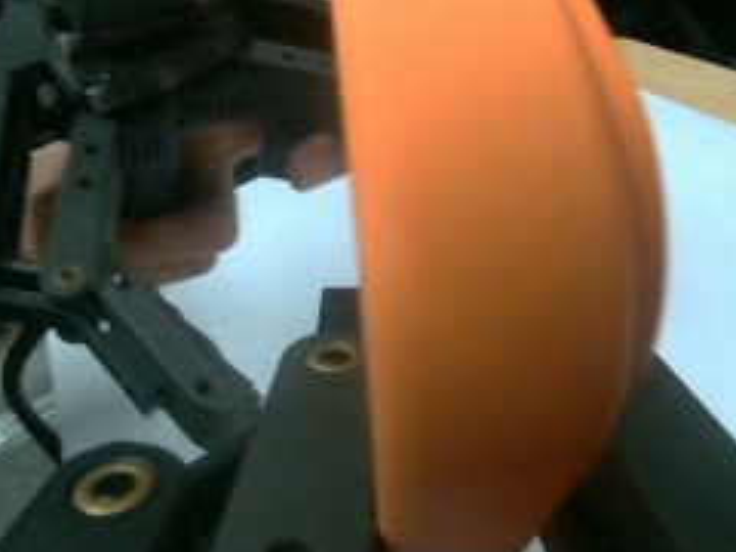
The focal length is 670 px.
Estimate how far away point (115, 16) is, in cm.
15.2
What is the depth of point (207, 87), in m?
0.173
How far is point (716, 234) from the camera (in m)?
0.398
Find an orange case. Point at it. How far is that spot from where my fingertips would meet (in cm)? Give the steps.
Where the fingertips would meet: pixel (419, 266), depth ≈ 11.2 cm
Orange case: pixel (495, 127), depth ≈ 4.5 cm
Forward = object depth - fingertip depth = 4.5 - 11.2 = -6.7 cm
Right of the fingertips ≈ 0.0 cm
Down from the fingertips ≈ -1.4 cm
Straight-line distance = √(forward² + right² + down²) = √((-6.7)² + 0.0² + (-1.4)²) = 6.8 cm
